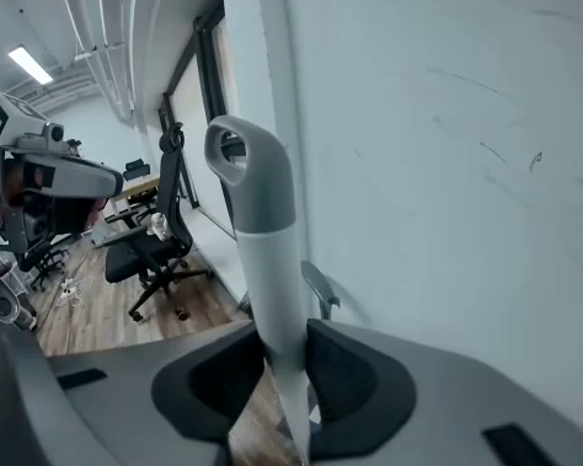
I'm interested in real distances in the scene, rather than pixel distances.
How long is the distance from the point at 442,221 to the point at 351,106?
174mm

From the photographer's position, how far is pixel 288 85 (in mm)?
237

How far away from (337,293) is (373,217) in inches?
7.60

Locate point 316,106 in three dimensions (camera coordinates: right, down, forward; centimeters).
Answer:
(3.7, -18.2, 23.5)

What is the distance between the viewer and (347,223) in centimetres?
28.4

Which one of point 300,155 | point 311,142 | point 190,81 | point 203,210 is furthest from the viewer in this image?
point 203,210

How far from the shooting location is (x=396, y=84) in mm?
150

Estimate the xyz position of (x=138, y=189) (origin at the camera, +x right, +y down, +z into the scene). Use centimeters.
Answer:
(-159.9, -44.5, 157.4)

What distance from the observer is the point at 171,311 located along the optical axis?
1.09m

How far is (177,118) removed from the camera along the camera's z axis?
6.361 ft

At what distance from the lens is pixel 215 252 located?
62.85 inches

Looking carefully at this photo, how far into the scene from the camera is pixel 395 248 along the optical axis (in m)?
0.23

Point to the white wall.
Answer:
(477,155)

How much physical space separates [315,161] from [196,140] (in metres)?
1.87

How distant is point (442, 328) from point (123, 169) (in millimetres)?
4737

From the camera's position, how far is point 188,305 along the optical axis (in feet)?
3.70

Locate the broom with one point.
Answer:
(257, 231)

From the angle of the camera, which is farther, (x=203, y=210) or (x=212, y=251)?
(x=203, y=210)
